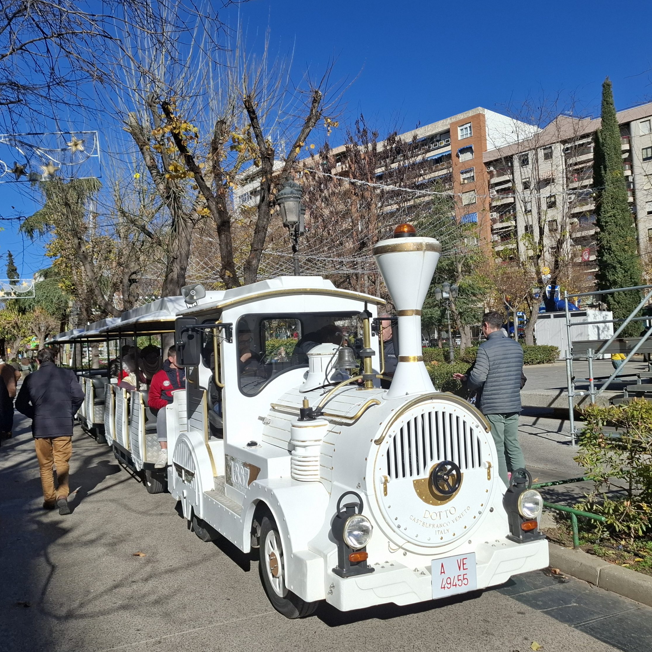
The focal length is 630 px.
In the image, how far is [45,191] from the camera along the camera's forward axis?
1796 cm

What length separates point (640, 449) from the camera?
479cm

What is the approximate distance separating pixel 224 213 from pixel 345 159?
16599 mm

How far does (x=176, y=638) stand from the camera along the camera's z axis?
3968 mm

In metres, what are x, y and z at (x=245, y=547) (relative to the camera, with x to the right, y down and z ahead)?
(-0.57, 1.57, 4.47)

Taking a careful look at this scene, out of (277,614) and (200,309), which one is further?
(200,309)

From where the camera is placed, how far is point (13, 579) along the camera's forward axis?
5.21 metres

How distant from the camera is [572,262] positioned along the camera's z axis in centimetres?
3352

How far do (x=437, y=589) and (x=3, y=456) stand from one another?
1086cm

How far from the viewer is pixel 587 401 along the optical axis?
420 inches

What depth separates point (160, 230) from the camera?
18.4 m

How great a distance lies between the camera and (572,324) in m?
9.76

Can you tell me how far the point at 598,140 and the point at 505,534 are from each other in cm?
3222

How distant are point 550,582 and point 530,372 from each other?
20.2m

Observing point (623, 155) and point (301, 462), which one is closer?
point (301, 462)

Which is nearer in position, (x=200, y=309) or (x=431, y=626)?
(x=431, y=626)

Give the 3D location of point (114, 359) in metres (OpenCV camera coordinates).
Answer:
(-4.81, 0.76, 14.25)

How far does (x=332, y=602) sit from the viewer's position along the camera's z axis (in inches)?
139

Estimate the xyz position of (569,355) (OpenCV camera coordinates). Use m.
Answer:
(3.72, 0.45, 9.69)

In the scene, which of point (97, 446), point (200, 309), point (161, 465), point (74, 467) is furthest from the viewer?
point (97, 446)

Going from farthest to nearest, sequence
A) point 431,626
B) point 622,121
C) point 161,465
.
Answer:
1. point 622,121
2. point 161,465
3. point 431,626

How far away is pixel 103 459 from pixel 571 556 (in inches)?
345

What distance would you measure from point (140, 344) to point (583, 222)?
2871 centimetres
